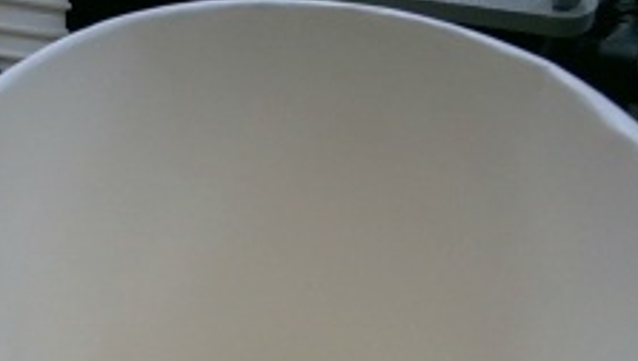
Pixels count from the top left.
camera-to-pixel (84, 53) distance (cm): 9.4
camera range to pixel (216, 290) (cm): 13.5
pixel (567, 12)/pixel (218, 21) farther from lens: pixel (567, 12)
camera range to pixel (273, 270) (cm): 13.9
